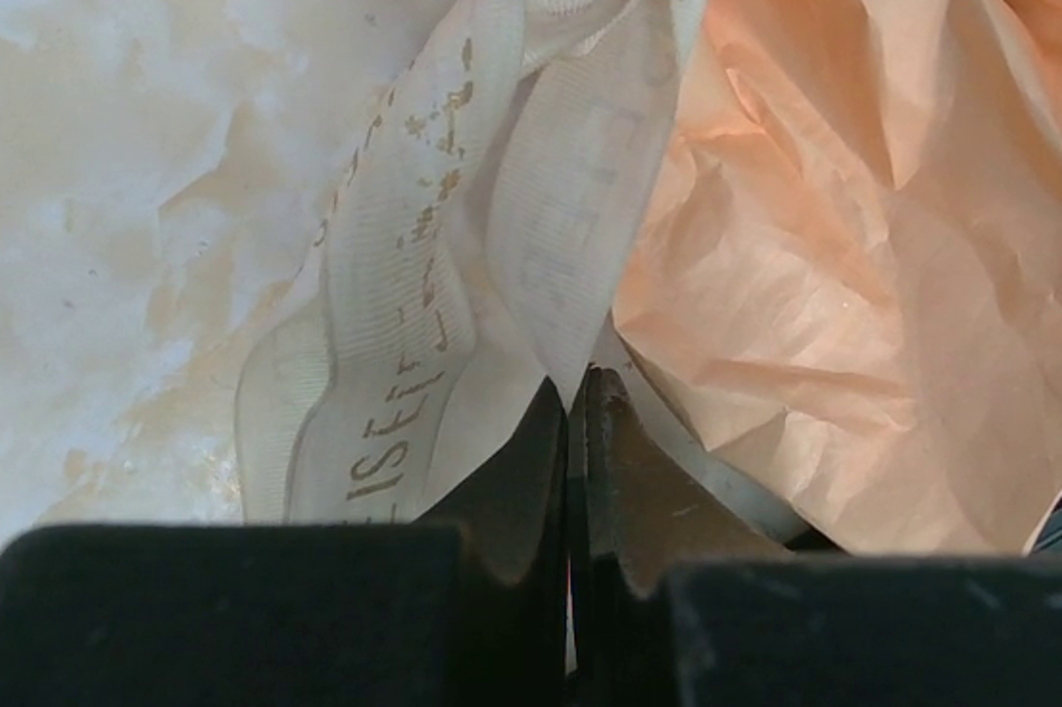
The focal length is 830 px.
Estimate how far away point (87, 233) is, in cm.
16.8
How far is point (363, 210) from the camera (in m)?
0.128
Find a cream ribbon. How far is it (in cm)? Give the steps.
Pixel: (579, 12)
Opposite edges: (385, 99), (637, 226)
Span in pixels = sqrt((637 - 385)**2 + (226 - 99)**2) = 282 px
Real span ~ 4.4 cm
Distance = focal length * real span / span in pixels = 830 * 4.4 / 282 = 13.0 cm
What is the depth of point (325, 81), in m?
0.169
